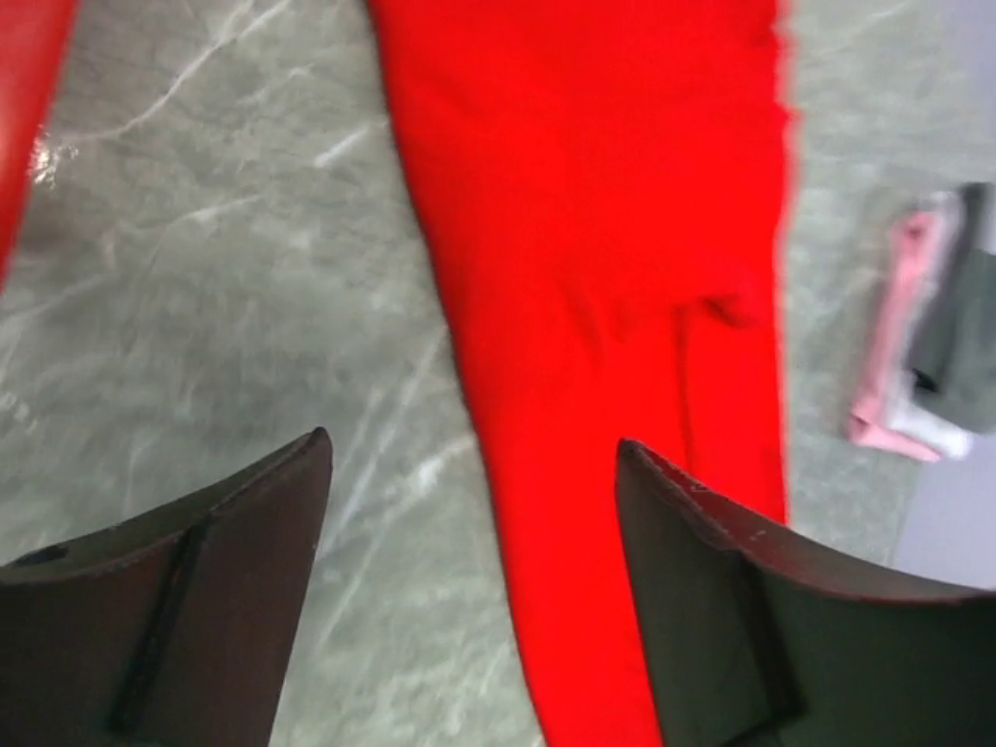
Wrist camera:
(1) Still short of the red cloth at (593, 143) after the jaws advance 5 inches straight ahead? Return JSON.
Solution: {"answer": true}
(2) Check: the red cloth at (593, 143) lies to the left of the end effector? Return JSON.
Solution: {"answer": false}
